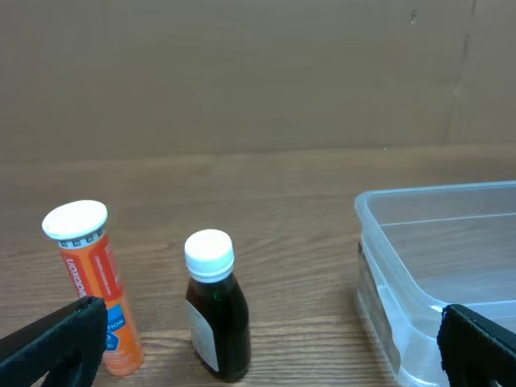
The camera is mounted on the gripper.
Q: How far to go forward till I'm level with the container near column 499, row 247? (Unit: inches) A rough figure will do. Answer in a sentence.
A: The container near column 499, row 247 lies ahead of the gripper tips, along the gripper axis, by 8in.
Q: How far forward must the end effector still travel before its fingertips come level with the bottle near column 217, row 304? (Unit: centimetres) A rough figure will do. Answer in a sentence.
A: The forward offset of the bottle near column 217, row 304 from the gripper's fingertips along the gripper's axis is 10cm.
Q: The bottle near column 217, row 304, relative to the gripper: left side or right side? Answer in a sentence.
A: Compared with the jaws, the bottle near column 217, row 304 is off to the left.
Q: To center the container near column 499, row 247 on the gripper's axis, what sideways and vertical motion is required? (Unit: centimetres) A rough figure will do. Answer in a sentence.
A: In the tool frame, pointing the fingers straight at the container near column 499, row 247 calls for a shift of 22cm right and 12cm down.
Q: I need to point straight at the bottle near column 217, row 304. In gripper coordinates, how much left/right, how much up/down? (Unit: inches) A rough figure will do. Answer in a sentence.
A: In the end effector's frame, pointing the fingers straight at the bottle near column 217, row 304 calls for a shift of 1in left and 3in down.
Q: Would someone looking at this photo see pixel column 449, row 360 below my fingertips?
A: Yes.
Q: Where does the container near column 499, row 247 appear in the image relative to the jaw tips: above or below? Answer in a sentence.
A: The container near column 499, row 247 appears above the jaw tips in the image.
